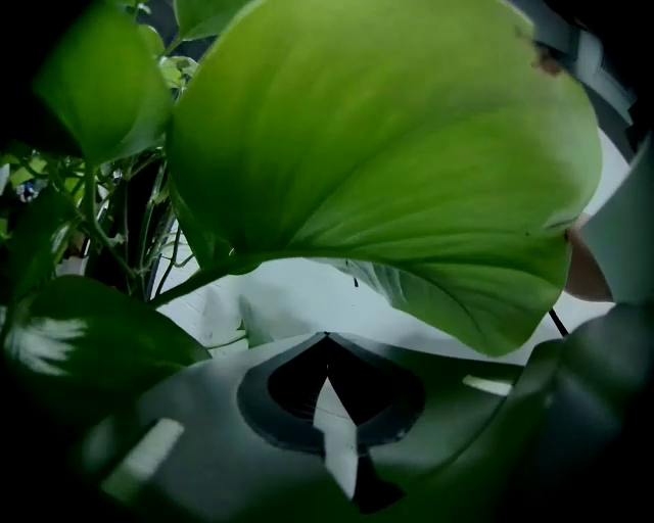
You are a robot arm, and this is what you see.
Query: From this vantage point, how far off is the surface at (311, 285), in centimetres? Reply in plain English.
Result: Along the camera's viewing axis, the surface at (311, 285) is 33.4cm out.
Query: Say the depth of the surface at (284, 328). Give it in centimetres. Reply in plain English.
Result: The surface at (284, 328) appears at a camera distance of 32.4cm.
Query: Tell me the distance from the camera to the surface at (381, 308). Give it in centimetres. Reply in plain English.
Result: The distance from the camera to the surface at (381, 308) comes out to 26.2cm.
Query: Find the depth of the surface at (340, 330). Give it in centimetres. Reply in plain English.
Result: The surface at (340, 330) is at a depth of 27.8cm.
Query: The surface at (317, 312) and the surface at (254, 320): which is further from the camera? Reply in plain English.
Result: In terms of distance to the camera, between the surface at (317, 312) and the surface at (254, 320) the larger belongs to the surface at (254, 320).
